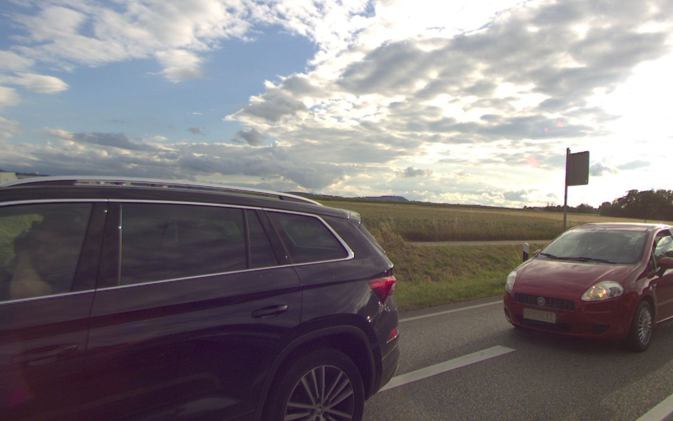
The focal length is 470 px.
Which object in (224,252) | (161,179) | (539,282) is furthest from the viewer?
(539,282)

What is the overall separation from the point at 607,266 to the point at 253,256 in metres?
4.66

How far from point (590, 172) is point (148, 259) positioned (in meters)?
14.7

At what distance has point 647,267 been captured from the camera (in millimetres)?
5437

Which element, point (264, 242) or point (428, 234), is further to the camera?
point (428, 234)

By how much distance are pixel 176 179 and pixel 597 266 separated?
5.07m

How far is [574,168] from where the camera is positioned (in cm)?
1475

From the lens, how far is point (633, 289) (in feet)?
17.0

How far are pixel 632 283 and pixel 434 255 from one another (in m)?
9.46

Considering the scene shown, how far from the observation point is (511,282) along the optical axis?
19.7ft

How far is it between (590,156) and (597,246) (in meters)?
8.28

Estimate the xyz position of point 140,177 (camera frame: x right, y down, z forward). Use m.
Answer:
(-1.03, -0.17, 2.50)

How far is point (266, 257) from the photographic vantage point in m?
2.77

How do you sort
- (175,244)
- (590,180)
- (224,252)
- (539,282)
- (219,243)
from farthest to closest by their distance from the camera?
(590,180) > (539,282) > (219,243) > (224,252) > (175,244)

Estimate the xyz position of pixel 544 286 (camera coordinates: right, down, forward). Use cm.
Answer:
(248, 88, 551)

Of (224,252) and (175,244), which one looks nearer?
(175,244)

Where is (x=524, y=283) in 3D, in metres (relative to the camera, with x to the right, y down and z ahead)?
(2.33, 0.87, 5.73)

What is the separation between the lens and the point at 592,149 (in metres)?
14.0

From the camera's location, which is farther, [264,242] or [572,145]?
[572,145]

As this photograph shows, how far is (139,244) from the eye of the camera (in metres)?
2.35

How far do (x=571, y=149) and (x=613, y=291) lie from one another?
10.8 meters

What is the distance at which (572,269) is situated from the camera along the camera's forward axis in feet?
18.5

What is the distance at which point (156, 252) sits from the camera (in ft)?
7.85
